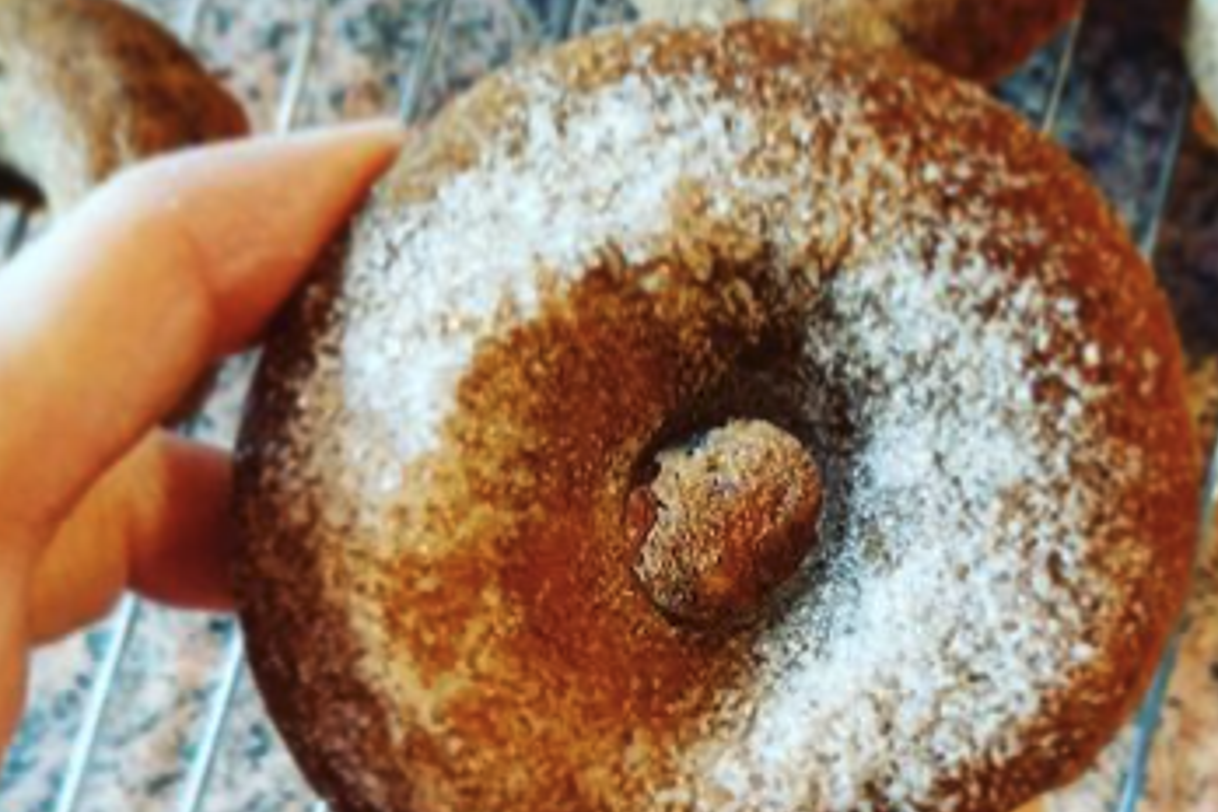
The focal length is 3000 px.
What's the distance to the donut at pixel (680, 484) from the camera position? Reply in plain English.
Estimated at 25.4 cm.
